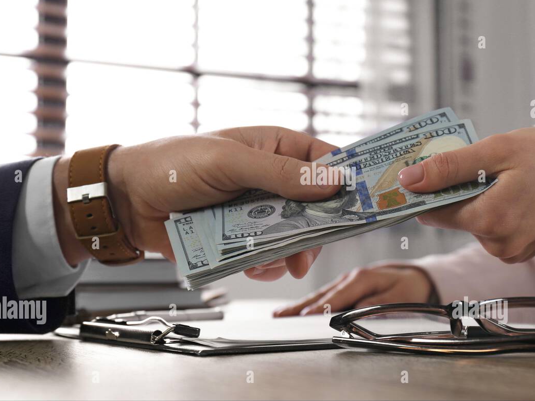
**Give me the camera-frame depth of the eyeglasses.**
Close to 0.378 m.

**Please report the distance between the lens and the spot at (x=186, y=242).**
I'd estimate 0.463 m.

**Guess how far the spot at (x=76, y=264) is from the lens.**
Close to 0.508 m.

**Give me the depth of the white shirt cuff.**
0.478 m, roughly.

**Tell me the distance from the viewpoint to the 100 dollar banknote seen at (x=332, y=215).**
The camera is 0.449 m from the 100 dollar banknote seen at (x=332, y=215).

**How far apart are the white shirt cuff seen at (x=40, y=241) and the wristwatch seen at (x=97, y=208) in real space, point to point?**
0.036 m or so.

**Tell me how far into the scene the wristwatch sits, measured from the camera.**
Its depth is about 0.481 m.

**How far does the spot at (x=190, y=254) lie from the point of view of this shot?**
Approximately 0.454 m.

